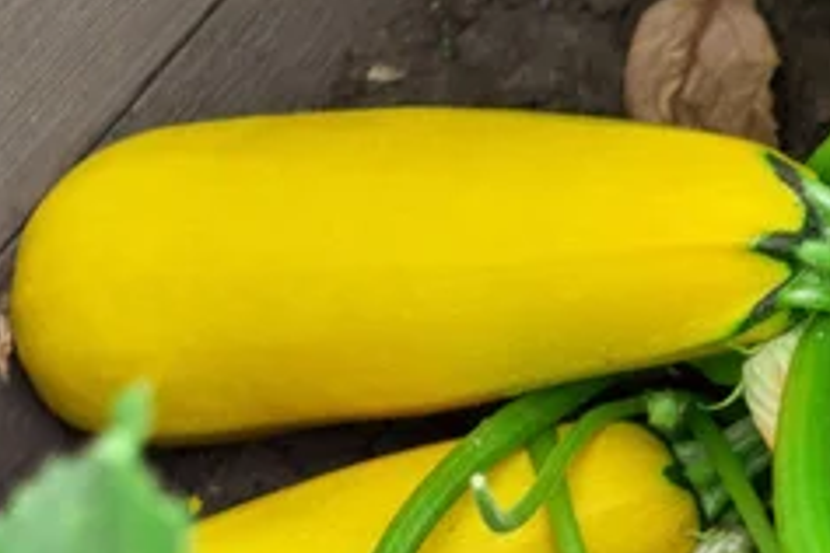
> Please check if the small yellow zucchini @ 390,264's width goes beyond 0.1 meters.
No.
